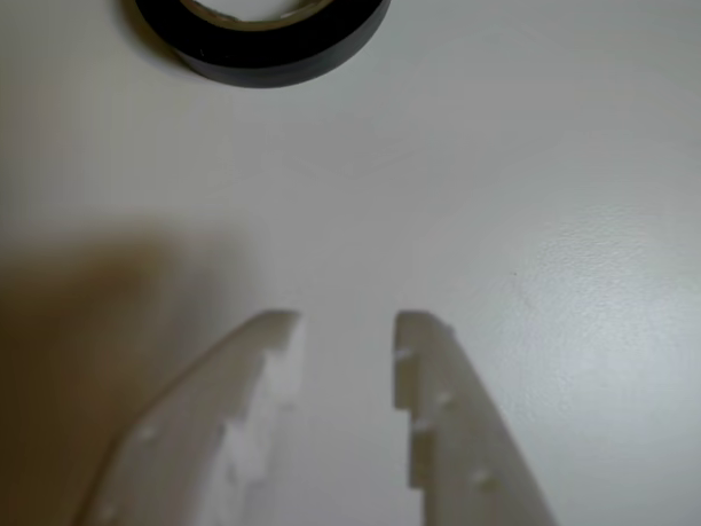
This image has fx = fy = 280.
the spot at <146, 382> camera range:
14.5 centimeters
3D dist the spot at <372, 36> to the black tape roll at pixel <266, 36>:
5.9 centimeters
